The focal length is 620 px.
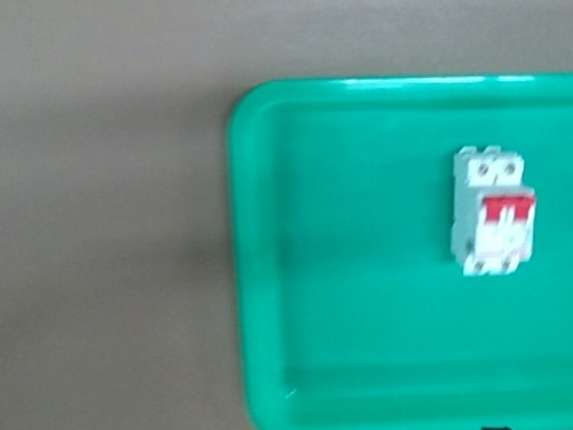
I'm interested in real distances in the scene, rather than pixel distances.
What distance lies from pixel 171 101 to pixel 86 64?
5.9 cm

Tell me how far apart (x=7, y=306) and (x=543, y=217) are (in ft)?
1.30

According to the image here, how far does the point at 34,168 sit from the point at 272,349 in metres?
0.21

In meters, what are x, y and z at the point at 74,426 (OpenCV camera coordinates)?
(-0.163, 0.163, 0.490)

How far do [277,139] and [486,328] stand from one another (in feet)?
0.70

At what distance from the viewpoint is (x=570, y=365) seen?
0.47 metres

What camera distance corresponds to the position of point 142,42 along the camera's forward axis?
41.1cm

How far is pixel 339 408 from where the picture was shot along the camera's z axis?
0.47m

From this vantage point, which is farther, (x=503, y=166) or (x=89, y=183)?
(x=89, y=183)

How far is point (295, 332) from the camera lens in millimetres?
464

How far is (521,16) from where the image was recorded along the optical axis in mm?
398

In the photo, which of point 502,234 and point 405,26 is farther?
point 405,26

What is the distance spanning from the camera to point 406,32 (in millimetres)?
404

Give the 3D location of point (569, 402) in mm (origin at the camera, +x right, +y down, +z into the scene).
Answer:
(218, 144, 456)

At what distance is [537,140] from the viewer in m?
0.42

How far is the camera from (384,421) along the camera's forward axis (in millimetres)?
457

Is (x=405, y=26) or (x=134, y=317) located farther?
(x=134, y=317)

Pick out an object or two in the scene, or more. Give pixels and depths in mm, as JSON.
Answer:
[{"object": "breaker", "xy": [491, 211], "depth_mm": 366}, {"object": "green tray", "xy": [303, 357], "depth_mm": 470}]
